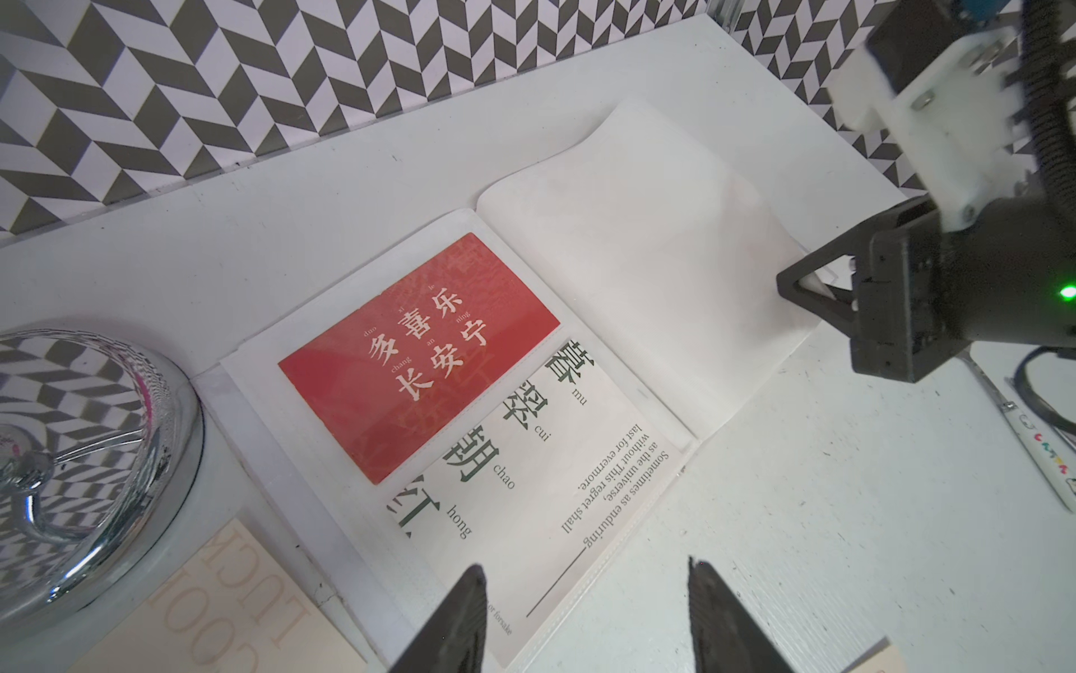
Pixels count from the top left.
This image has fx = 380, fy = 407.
To grasp the red card at x=386, y=377, the gripper must open about 10 cm.
The true length of the red card at x=386, y=377, not its pixel size, is 16 cm.
